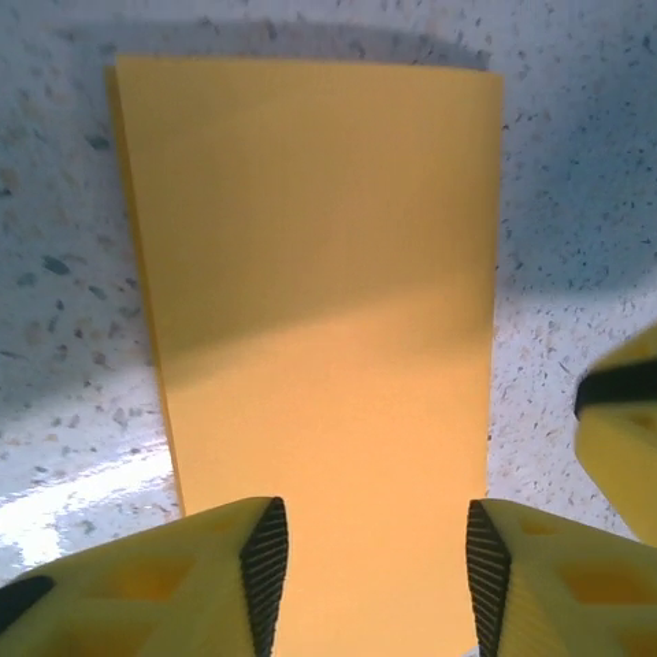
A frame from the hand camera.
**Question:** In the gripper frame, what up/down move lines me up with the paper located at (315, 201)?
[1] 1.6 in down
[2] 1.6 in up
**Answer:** 2

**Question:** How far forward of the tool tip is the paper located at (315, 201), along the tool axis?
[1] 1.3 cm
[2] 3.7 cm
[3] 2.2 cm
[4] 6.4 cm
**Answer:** 4

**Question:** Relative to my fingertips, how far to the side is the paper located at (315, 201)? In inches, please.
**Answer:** 0.6 in to the left

